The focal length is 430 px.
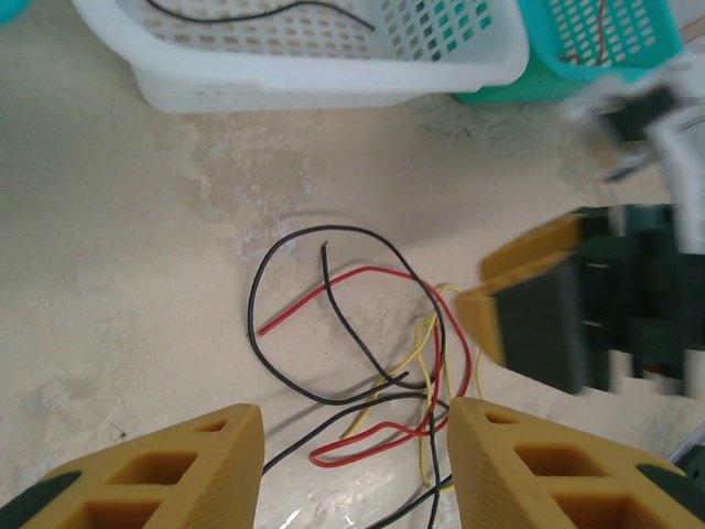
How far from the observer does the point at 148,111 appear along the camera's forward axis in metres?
0.256

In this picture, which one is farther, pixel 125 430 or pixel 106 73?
pixel 106 73

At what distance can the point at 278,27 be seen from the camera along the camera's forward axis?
30.8cm

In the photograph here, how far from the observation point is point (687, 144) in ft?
0.518

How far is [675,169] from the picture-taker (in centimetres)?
16.2

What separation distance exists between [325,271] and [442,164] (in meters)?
0.157

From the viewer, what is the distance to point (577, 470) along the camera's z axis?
69 millimetres

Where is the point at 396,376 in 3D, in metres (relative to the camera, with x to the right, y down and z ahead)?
(0.034, 0.082, 0.306)

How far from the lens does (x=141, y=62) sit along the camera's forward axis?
0.508 ft

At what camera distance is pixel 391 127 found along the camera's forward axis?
0.352 m

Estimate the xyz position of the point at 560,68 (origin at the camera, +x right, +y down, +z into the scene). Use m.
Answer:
(0.150, -0.137, 0.301)

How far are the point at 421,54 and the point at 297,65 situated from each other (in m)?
0.177

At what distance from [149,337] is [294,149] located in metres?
0.156

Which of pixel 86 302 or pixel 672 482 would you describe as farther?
pixel 86 302

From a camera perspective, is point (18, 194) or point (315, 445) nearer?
point (18, 194)

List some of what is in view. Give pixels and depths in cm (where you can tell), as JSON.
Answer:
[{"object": "yellow strand", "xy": [418, 351]}, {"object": "white basket", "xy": [308, 77], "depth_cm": 19.1}]

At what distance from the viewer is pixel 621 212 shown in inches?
8.01

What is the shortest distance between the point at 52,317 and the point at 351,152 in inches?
8.62
